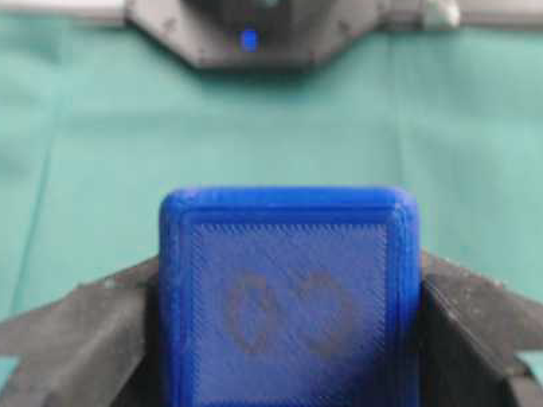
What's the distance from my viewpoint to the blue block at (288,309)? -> ~137 millimetres
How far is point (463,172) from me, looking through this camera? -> ~577 millimetres
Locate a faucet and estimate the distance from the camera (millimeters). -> not in view
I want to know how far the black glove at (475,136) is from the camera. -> no black glove visible
